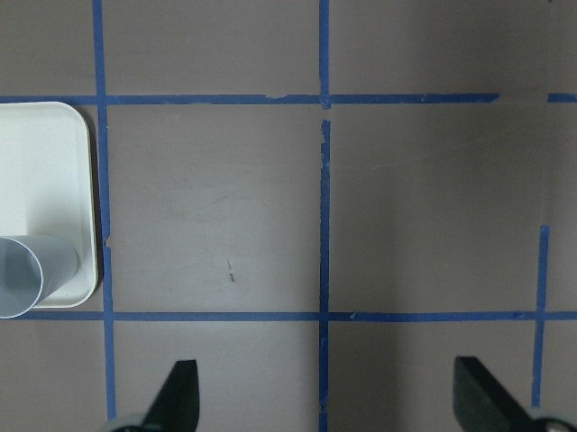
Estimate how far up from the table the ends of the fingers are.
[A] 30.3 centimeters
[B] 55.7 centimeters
A
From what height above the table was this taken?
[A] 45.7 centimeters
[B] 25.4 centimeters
A
